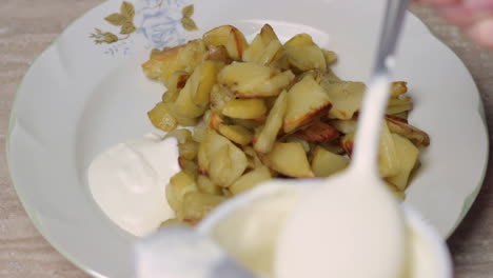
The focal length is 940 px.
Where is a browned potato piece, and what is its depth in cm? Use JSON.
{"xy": [254, 80], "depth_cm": 46.9}
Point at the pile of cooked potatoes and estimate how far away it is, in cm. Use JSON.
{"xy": [264, 116], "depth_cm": 47.3}
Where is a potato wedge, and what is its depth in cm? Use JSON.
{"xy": [272, 124], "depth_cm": 46.0}
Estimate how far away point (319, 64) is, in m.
0.51
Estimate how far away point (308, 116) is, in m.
0.46
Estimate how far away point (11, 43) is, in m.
0.57
